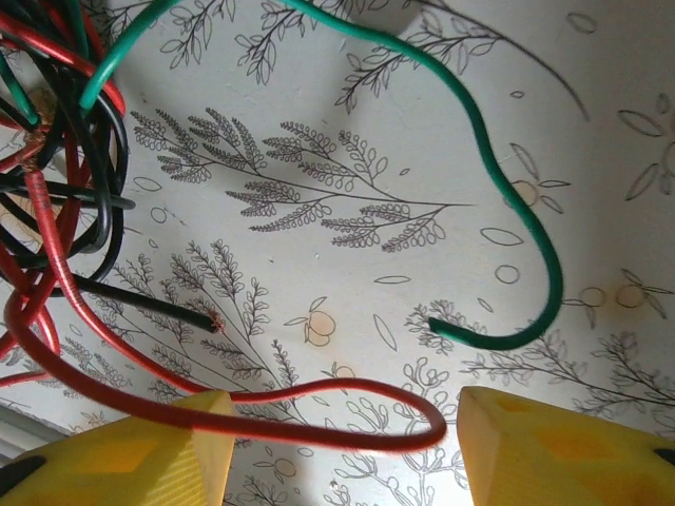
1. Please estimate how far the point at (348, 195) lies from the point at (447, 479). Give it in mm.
It comes to 105 mm.
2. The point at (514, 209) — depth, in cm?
Maybe 11.1 cm.
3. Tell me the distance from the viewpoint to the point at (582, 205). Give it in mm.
106 mm or so.
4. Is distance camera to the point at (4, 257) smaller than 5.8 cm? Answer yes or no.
No.
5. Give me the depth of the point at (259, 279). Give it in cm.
Approximately 14.1 cm.
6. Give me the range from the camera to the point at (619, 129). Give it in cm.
Roughly 9.9 cm.
